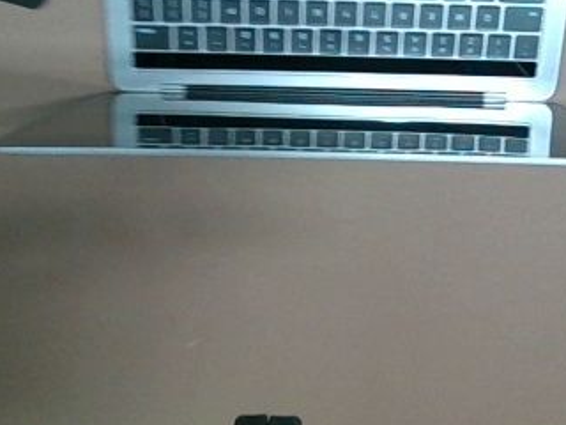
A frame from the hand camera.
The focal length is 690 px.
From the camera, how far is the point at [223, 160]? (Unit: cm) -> 48.8
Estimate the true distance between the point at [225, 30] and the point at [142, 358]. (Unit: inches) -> 10.4
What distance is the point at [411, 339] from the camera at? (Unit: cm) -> 53.7
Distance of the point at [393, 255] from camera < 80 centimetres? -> Yes
